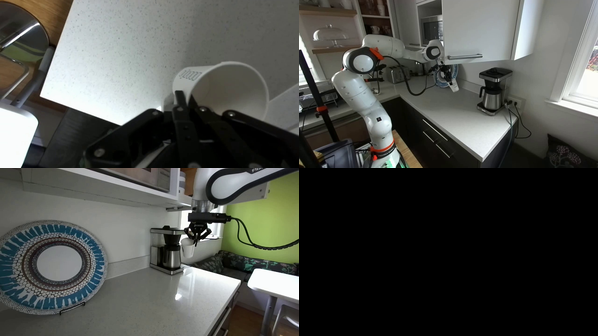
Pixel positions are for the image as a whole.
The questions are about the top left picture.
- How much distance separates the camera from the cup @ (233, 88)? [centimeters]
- 19 centimeters
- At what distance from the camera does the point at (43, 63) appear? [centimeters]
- 142 centimeters
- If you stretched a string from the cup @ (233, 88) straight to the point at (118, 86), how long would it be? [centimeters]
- 37 centimeters
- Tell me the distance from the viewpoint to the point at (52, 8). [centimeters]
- 118 centimeters
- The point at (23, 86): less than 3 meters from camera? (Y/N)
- Y
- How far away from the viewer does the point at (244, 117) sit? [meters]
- 0.12 meters
